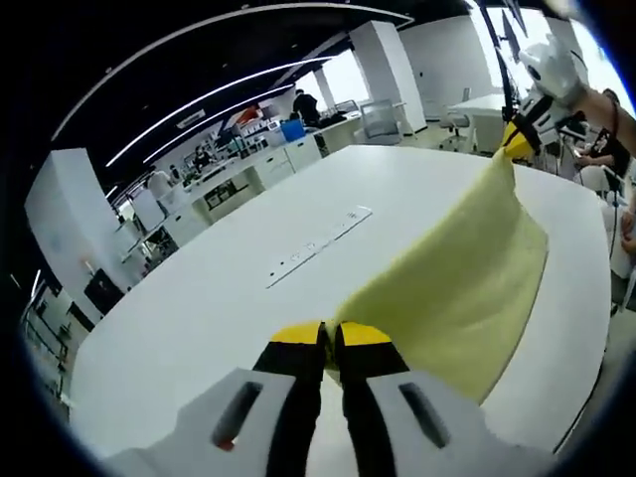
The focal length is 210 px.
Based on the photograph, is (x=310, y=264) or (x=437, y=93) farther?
(x=437, y=93)

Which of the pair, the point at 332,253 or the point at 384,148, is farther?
the point at 384,148

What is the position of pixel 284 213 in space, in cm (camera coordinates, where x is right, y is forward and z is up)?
(-13.4, 65.2, 6.3)

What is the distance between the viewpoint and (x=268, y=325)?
0.32 metres

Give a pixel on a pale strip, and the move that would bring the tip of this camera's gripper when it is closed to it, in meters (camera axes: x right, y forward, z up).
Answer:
(315,245), offset (-0.023, 0.330, 0.023)

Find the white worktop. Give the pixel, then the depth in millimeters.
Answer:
(219, 288), 446 millimeters

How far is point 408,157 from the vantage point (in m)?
0.69

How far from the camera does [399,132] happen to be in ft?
7.61

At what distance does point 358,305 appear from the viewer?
0.410 feet

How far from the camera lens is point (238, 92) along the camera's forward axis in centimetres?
505.4

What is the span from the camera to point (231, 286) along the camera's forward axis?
43.7cm

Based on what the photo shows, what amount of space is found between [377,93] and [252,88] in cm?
412.1

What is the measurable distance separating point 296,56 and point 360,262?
19.841 feet

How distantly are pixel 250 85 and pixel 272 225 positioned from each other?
665.4 centimetres

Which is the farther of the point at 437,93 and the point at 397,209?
the point at 437,93

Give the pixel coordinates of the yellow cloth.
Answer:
(457, 288)

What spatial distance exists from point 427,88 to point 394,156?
4808 mm

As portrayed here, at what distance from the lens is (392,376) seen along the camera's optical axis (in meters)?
0.06

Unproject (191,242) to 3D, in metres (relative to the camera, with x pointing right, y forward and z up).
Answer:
(-0.596, 0.781, -0.043)

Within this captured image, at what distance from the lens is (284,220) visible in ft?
2.00
